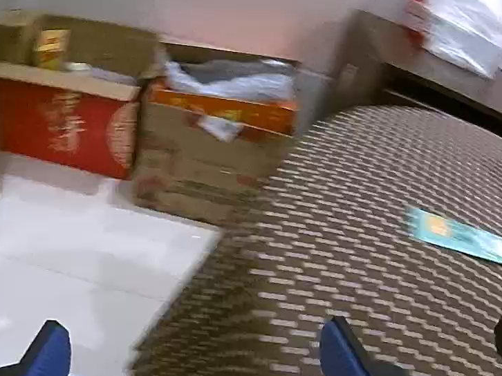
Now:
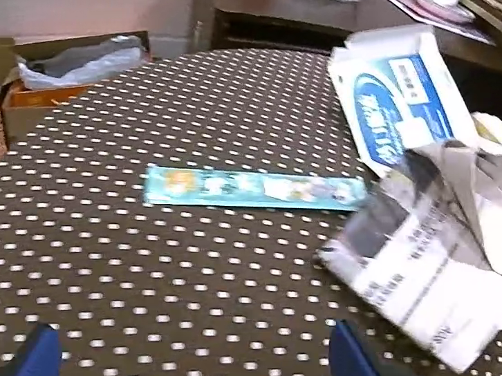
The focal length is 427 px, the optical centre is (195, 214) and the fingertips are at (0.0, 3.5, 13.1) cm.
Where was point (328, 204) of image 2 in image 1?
out of view
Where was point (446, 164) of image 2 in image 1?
out of view
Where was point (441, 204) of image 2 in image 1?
out of view
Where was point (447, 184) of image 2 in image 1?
out of view
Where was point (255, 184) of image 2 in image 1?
[482, 239]
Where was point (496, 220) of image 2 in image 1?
out of view
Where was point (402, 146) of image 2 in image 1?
out of view
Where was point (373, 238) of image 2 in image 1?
out of view
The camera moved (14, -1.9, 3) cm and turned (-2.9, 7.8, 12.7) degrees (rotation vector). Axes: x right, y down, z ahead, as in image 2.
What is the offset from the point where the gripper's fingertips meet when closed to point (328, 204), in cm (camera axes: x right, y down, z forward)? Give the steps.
In image 1: out of view, so can't triangulate
Estimated depth ≈ 25.8 cm
Right of the camera ≈ 8.3 cm
Down from the camera ≈ -0.6 cm
Offset = (right, down, depth) - fingertips = (8.3, -0.6, 25.8) - (0.0, 3.5, 13.1) = (8.3, -4.1, 12.7) cm
Between the fingers? no
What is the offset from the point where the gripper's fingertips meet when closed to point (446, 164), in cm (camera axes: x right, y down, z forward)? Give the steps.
In image 1: out of view, so can't triangulate
Estimated depth ≈ 21.3 cm
Right of the camera ≈ 14.4 cm
Down from the camera ≈ -2.8 cm
Offset = (right, down, depth) - fingertips = (14.4, -2.8, 21.3) - (0.0, 3.5, 13.1) = (14.4, -6.3, 8.2) cm
Between the fingers? no
